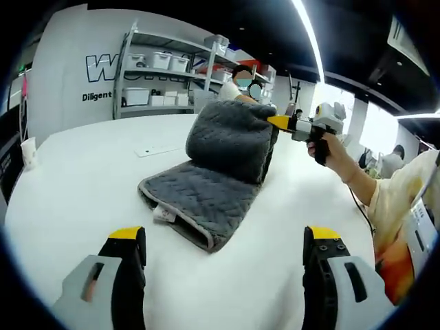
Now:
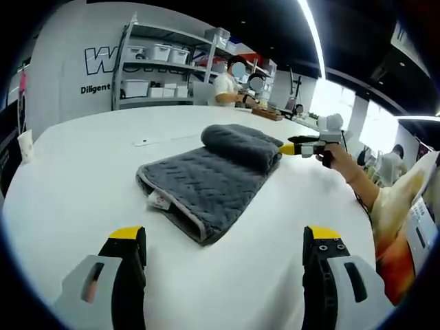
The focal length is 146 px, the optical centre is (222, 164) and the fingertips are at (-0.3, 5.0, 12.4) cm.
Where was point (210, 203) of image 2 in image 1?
[213, 212]
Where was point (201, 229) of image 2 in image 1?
[208, 238]
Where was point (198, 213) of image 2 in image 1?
[203, 223]
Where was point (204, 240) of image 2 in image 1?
[212, 248]
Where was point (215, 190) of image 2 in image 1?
[215, 199]
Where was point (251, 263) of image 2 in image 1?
[254, 269]
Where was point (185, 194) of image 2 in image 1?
[188, 206]
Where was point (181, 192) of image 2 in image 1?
[184, 204]
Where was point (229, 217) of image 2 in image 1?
[231, 224]
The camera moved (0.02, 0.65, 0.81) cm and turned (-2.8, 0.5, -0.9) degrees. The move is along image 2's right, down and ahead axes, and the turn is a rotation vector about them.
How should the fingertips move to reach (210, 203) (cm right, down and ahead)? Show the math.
In image 1: (213, 212)
Lens distortion: small
Corrected for the turn = (213, 212) rotated by (2.8, -0.5, 0.9) degrees = (211, 204)
Parallax in x = 211 - 210 = 1 px, too small to triangulate
Depth by eye ≈ 18.9 cm
Right of the camera = (x - centre x) × depth / focal length = (210 - 222) × 18.9 / 146 = -1.6 cm
Down from the camera = (y - centre y) × depth / focal length = (203 - 164) × 18.9 / 146 = 5.0 cm
Offset = (right, down, depth) - fingertips = (-1.6, 5.0, 18.9) - (-0.3, 5.0, 12.4) = (-1.3, 0.0, 6.5) cm
Would closing now pinch that exact spot? no
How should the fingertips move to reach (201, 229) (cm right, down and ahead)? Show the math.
In image 1: (208, 238)
Lens distortion: small
Corrected for the turn = (208, 238) rotated by (2.8, -0.5, 0.9) degrees = (206, 229)
Parallax in x = 206 - 201 = 5 px, too small to triangulate
Depth by eye ≈ 13.9 cm
Right of the camera ≈ -2.2 cm
Down from the camera ≈ 6.7 cm
Offset = (right, down, depth) - fingertips = (-2.2, 6.7, 13.9) - (-0.3, 5.0, 12.4) = (-1.9, 1.7, 1.5) cm
Would closing now pinch that exact spot? maybe
